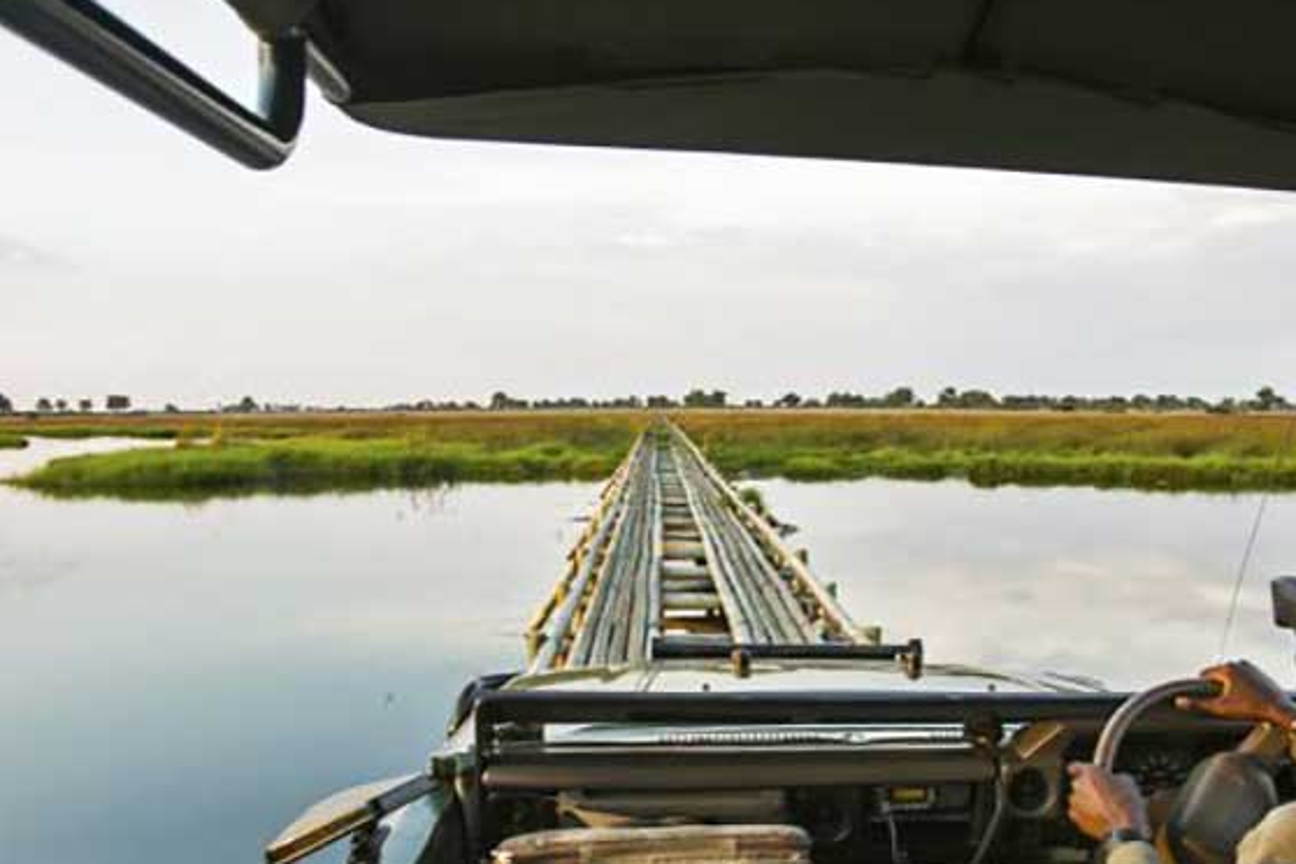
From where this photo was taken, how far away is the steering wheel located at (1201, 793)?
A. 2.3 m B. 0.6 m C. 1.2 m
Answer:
A.
